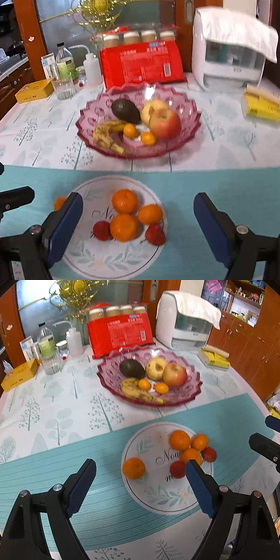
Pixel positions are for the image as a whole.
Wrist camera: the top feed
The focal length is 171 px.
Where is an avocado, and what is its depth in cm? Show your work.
Pixel: (125, 111)
Edge pixels: (111, 104), (140, 115)
Span in pixels = sqrt((140 - 111)^2 + (115 - 104)^2) = 31 px
Actual span: about 7.7 cm
Depth = focal length * actual span / span in pixels = 171 * 7.7 / 31 = 42.5 cm
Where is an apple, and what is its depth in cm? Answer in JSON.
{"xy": [165, 123], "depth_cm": 33.1}
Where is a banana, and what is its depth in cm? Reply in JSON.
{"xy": [105, 133], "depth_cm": 33.1}
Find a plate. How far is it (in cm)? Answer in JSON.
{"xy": [109, 263], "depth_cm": 22.5}
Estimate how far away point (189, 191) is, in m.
0.30
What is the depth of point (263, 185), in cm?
29.0
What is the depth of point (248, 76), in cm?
46.2
